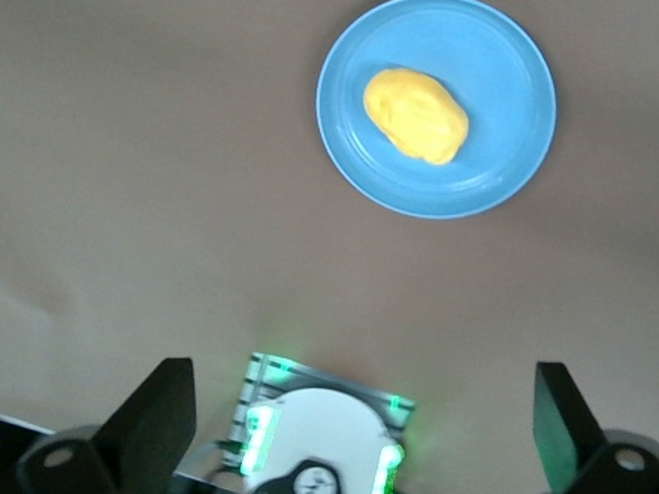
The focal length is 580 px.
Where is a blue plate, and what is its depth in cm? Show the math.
Position in the image: (453, 38)
Edge pixels: (317, 105), (555, 105)
Span in pixels = 555 - 317 = 238 px
Actual span ≈ 19.5 cm
Depth = focal length × actual span / span in pixels = 580 × 19.5 / 238 = 47.5 cm
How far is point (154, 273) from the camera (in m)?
0.609
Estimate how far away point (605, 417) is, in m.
0.620
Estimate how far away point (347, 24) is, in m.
0.474
